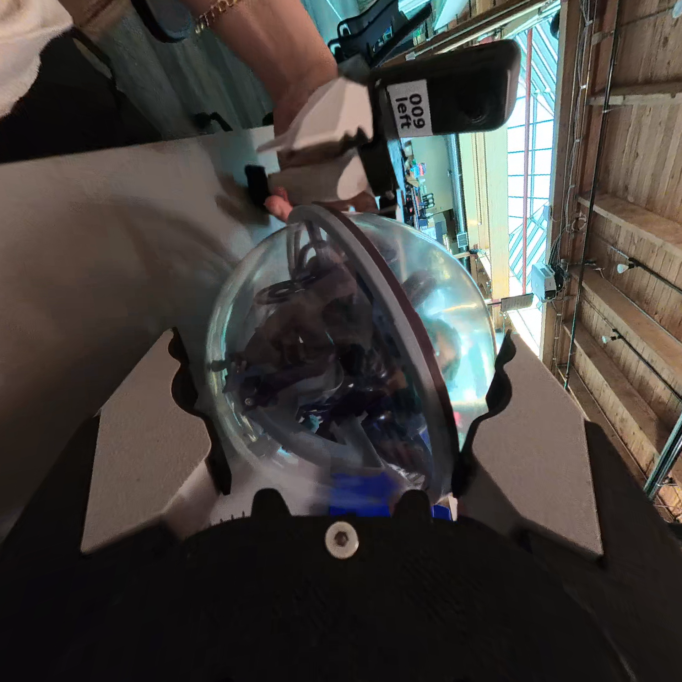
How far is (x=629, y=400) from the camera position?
4.27m

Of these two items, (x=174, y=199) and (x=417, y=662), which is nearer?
(x=417, y=662)

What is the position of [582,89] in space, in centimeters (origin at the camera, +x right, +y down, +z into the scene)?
(319.4, -333.5, 379.2)

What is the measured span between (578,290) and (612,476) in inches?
246.22

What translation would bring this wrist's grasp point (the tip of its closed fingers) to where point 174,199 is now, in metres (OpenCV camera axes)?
(-0.098, -0.069, 0.016)

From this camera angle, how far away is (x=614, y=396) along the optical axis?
445.1cm

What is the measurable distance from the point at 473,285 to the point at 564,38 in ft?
19.12

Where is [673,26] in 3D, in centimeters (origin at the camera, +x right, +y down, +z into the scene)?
(323.5, -305.6, 278.3)

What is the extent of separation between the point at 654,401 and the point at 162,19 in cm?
595.9

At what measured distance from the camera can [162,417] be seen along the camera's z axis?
77mm

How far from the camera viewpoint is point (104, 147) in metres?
0.16

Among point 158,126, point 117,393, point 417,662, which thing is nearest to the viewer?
point 417,662

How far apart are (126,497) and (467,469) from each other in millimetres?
76

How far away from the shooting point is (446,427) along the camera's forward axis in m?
0.09

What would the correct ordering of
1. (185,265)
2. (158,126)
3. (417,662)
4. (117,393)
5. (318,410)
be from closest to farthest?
(417,662), (117,393), (318,410), (185,265), (158,126)

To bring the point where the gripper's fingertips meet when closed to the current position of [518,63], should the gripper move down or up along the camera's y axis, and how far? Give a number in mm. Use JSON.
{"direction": "up", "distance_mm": 153}

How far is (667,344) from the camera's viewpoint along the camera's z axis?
343.7 centimetres

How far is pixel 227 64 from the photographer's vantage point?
155.9 centimetres

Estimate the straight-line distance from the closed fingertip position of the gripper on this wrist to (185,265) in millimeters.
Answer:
98

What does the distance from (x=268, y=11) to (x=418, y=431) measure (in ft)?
0.91

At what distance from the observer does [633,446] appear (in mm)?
4660

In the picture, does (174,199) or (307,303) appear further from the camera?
(174,199)

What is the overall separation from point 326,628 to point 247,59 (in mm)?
311

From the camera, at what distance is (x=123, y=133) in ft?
0.60

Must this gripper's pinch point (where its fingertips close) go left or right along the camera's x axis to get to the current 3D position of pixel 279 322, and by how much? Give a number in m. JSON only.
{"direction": "left", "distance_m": 0.026}

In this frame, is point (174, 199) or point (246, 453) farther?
point (174, 199)

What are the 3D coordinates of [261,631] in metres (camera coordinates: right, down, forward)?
(-0.011, 0.041, 0.040)
